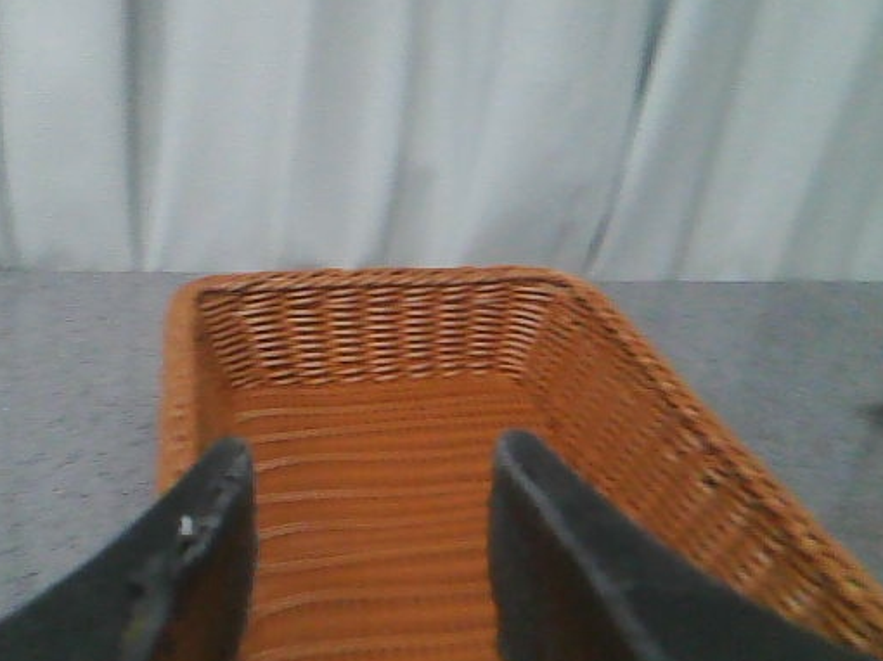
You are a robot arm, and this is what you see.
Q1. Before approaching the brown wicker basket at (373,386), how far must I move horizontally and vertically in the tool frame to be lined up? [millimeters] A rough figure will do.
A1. You'd move 6 mm right and 146 mm down.

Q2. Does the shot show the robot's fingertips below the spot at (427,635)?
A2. No.

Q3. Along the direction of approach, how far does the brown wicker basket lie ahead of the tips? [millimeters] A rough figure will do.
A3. Around 333 mm forward.

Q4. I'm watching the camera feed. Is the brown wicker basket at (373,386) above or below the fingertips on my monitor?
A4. In the picture, the brown wicker basket at (373,386) is above the fingertips.

